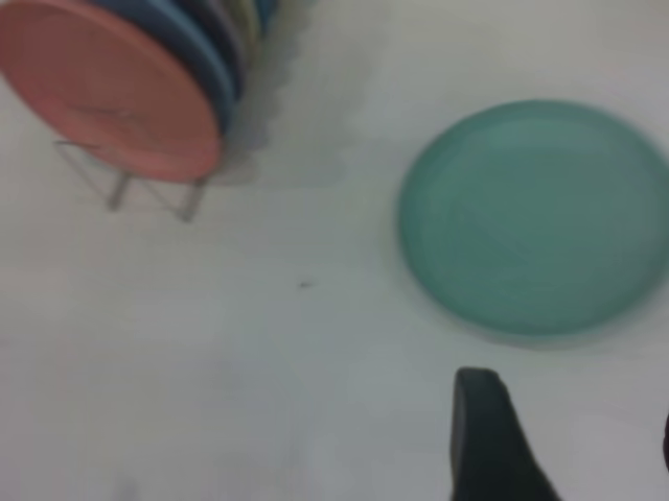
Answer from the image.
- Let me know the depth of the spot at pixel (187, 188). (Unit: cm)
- 59.9 centimetres.
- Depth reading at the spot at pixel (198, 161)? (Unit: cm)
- 55.5 centimetres.
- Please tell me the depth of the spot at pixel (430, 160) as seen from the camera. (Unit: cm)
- 51.6 centimetres.
